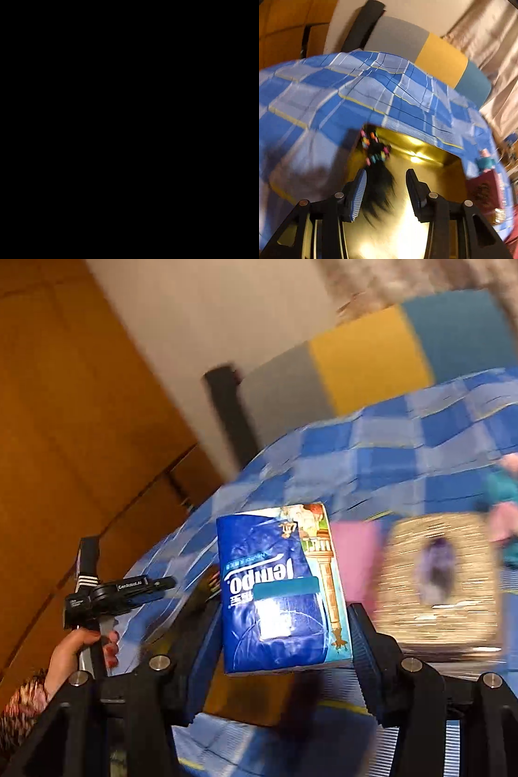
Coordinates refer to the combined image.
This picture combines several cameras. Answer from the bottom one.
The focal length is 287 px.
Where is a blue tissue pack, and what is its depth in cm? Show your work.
Pixel: (282, 588)
Edge pixels: (222, 593), (340, 583)
Size in pixels = sqrt((340 - 222)**2 + (593 - 583)**2) = 118 px
Physical size ~ 4.8 cm
Distance from the camera = focal length * physical size / size in pixels = 287 * 4.8 / 118 = 11.7 cm
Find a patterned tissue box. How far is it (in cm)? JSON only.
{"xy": [438, 583], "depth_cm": 21.5}
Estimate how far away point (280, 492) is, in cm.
76.5
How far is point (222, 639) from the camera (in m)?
0.103
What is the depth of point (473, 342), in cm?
65.9
